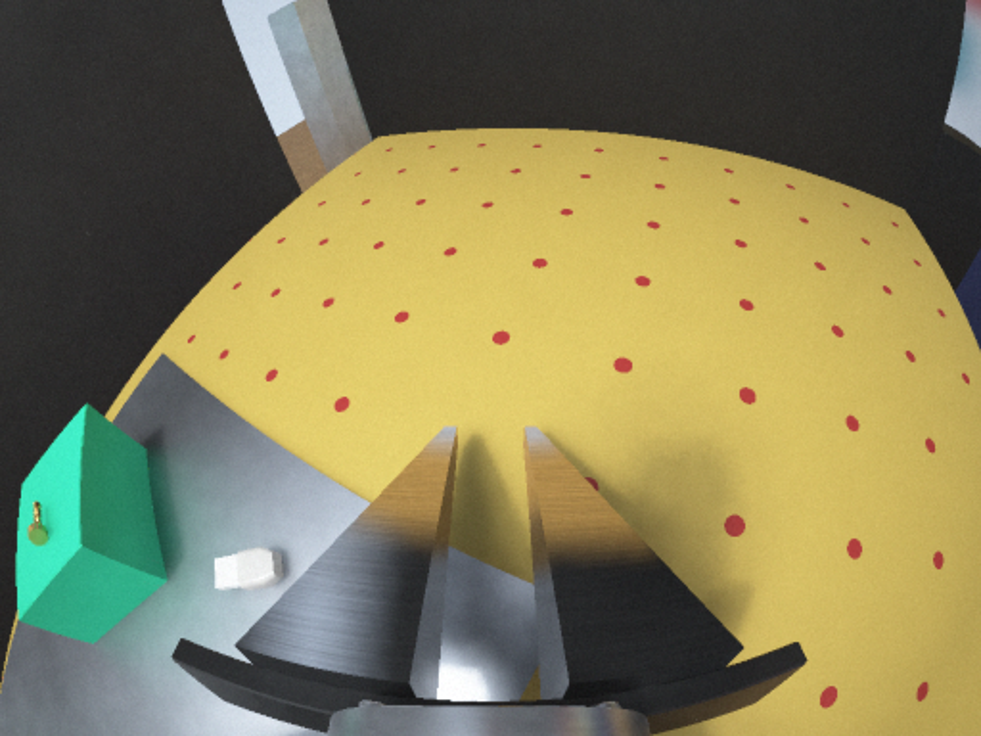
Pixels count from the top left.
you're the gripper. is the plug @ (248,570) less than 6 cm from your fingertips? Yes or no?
no
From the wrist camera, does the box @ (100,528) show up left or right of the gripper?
Left.
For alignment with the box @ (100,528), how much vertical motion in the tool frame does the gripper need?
Move 2.6 cm down.
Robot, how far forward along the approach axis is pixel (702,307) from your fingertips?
5.7 cm or so.
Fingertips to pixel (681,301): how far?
The gap is 12.2 cm.
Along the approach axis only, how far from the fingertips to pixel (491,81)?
Approximately 30.9 cm.
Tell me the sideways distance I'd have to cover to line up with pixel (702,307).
10.8 cm right to line up with pixel (702,307).
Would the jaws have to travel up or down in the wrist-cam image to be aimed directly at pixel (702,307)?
Up from the camera's view.
